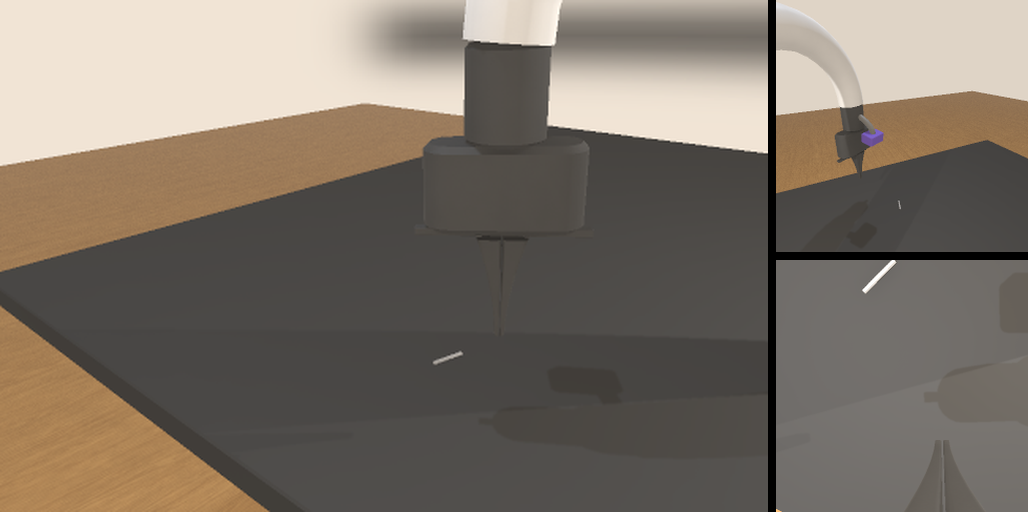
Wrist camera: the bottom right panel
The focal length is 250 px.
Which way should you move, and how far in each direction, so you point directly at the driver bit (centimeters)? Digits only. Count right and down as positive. -4.8, -10.1
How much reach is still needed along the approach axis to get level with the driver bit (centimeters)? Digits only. 8.2
